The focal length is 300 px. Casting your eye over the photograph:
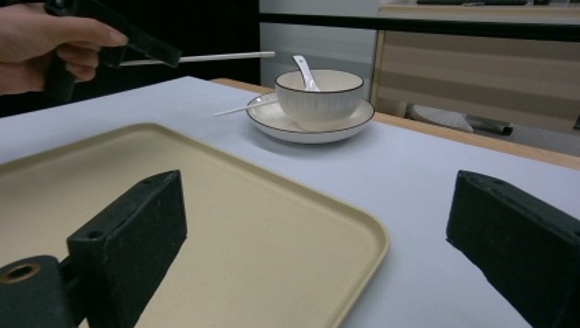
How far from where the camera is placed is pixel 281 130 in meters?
0.356

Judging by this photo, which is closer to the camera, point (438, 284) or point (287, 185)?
point (438, 284)

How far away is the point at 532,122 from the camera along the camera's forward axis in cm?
116.7

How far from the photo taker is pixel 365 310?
0.600 ft

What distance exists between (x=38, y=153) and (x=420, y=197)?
1.374ft

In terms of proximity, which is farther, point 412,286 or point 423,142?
point 423,142

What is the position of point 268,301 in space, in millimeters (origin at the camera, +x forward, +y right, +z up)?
(187, -13, -86)

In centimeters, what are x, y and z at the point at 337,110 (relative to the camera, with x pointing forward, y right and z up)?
(35.6, 5.8, 6.6)

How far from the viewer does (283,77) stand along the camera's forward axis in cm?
41.2

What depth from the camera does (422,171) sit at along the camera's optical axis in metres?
0.324

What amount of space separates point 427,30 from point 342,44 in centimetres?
66.6

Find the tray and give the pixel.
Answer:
(226, 226)

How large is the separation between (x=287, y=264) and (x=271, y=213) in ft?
0.187

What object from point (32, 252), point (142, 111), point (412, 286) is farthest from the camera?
point (142, 111)

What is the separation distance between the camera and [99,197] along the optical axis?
0.282 meters

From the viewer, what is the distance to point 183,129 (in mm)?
431

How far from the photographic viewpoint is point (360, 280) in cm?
19.6

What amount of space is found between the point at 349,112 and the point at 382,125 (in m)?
0.093
